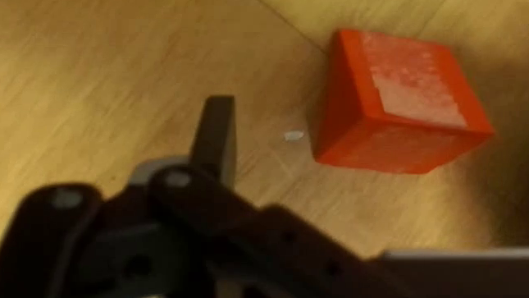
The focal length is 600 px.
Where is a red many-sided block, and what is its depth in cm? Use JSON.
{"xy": [403, 116], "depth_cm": 16.4}
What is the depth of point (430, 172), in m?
0.210
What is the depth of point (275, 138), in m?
0.198
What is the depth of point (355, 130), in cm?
17.0
